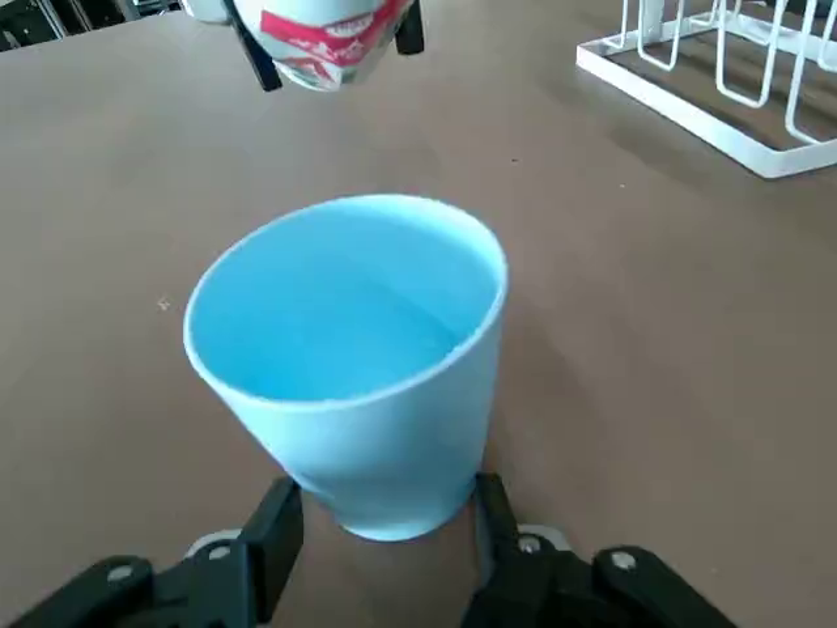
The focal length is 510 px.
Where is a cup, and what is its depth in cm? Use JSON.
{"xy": [355, 355], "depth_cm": 15.3}
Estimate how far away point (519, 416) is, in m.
0.18
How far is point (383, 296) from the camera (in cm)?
14.8
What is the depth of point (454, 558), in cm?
15.0
